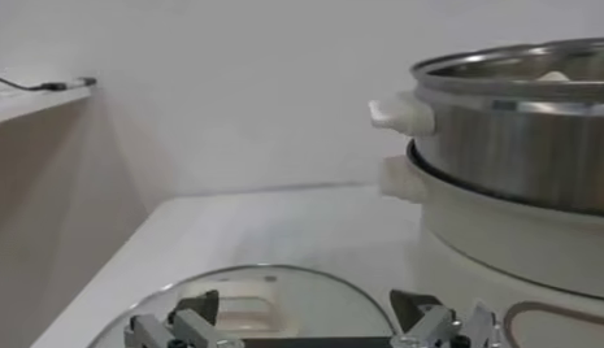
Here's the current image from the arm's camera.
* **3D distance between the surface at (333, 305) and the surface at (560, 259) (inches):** 8.5
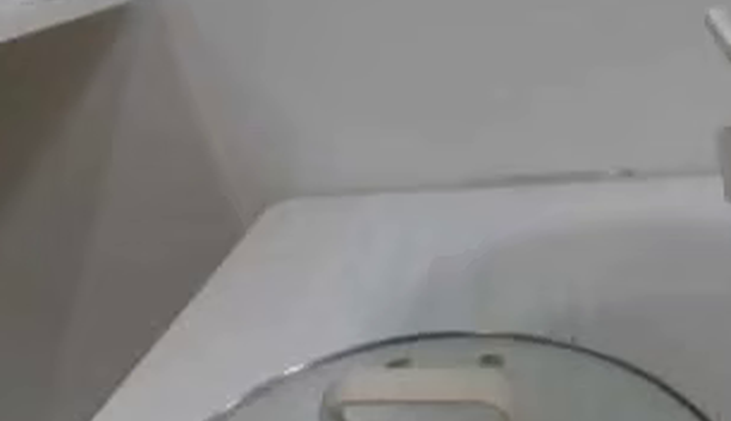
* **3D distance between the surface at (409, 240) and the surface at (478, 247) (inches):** 2.4
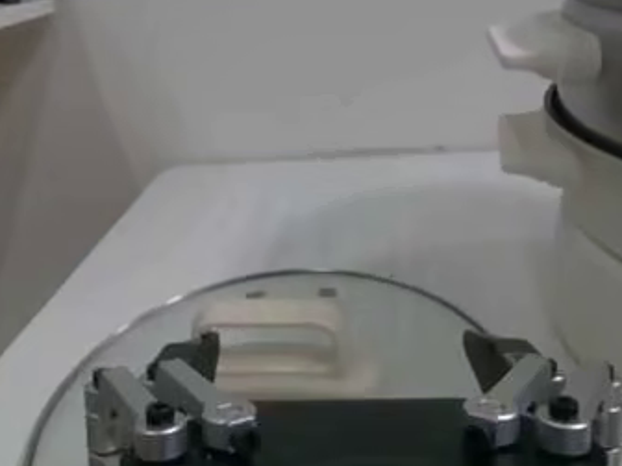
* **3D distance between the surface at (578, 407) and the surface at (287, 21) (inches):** 22.5
